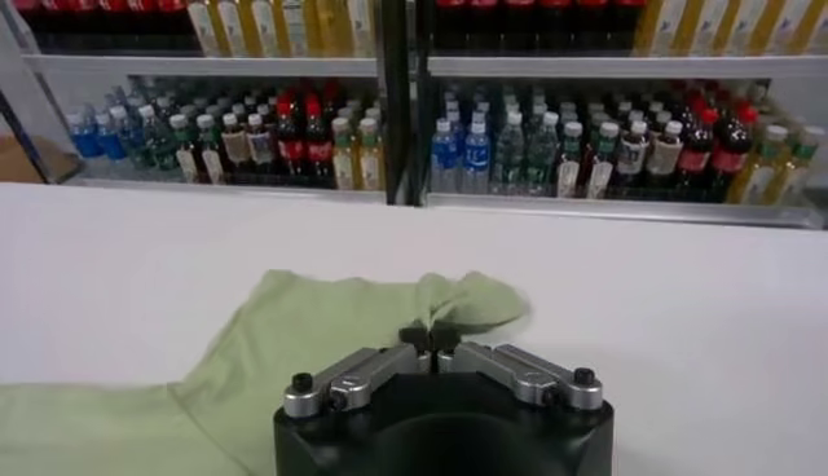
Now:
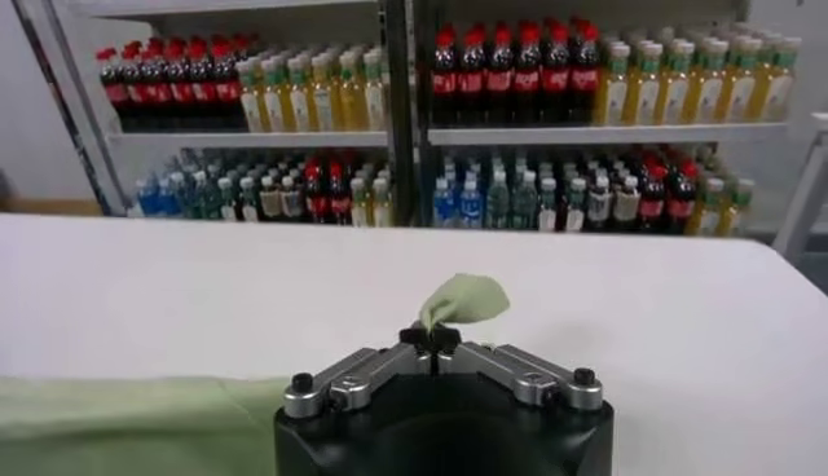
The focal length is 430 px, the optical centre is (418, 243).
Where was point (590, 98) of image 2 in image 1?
[637, 17]
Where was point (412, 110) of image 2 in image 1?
[408, 31]
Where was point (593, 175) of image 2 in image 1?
[626, 118]
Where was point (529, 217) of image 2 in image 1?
[547, 170]
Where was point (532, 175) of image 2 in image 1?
[553, 117]
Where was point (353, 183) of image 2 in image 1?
[336, 123]
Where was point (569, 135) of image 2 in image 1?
[606, 66]
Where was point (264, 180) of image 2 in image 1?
[226, 118]
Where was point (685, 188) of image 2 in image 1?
[738, 137]
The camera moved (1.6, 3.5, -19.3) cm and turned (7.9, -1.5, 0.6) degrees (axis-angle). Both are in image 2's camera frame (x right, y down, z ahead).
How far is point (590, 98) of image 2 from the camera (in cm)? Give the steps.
Match in image 1: (637, 17)
Lens distortion: small
With the camera's turn undone = (637, 17) rotated by (-7.9, 1.5, -0.6) degrees = (636, 83)
Parallax in x = 636 - 590 = 46 px
Pixels from centre = 636 - 418 = 218 px
Depth = (focal length · move right - pixels from centre · move ahead) / parallax = (430 · 1.6 - 218 · (-19.3)) / 46 = (688 - (-4207.4)) / 46 = 4895.4 / 46 = 106.4 cm
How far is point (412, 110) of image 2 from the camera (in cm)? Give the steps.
Match in image 1: (408, 31)
Lens distortion: small
With the camera's turn undone = (408, 31) rotated by (-7.9, 1.5, -0.6) degrees = (418, 101)
Parallax in y = 101 - 110 = -9 px, too small to triangulate
Depth ≈ 105.5 cm
